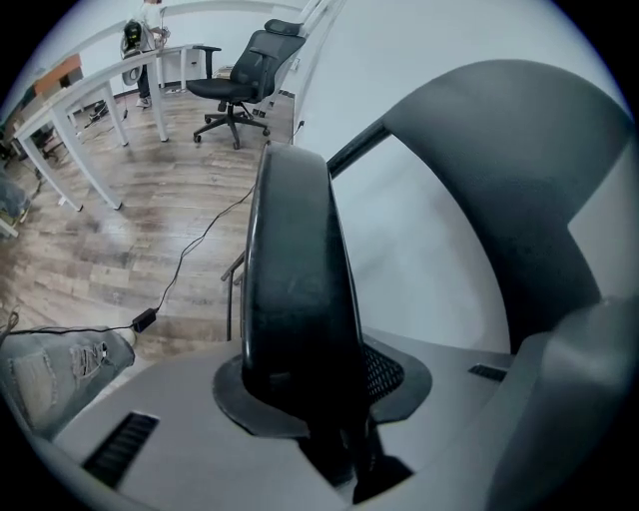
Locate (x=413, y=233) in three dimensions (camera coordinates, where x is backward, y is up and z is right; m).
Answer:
(-0.179, 0.028, 0.124)

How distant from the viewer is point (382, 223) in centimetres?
23.0

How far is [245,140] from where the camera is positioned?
3.457ft

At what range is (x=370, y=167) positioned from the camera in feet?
0.842

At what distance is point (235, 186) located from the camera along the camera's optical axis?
2.857ft

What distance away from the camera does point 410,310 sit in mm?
174

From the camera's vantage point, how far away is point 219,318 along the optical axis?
59.9 centimetres

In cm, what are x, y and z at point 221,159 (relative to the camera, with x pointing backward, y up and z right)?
(-89.8, 71.4, -73.5)

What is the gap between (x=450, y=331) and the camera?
0.123 meters

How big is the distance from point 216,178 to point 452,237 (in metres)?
1.203

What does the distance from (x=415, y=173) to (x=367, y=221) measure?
11.4cm

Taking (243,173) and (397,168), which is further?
(243,173)

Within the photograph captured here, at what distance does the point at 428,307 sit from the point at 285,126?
1.957 metres

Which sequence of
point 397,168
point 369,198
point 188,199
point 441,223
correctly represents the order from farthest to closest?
point 188,199 → point 369,198 → point 397,168 → point 441,223

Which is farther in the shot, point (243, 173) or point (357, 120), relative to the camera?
point (243, 173)

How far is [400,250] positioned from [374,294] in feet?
0.285

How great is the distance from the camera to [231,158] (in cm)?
93.6

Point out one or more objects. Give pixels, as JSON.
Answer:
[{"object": "black office chair", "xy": [239, 76]}, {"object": "cable", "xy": [184, 253]}]
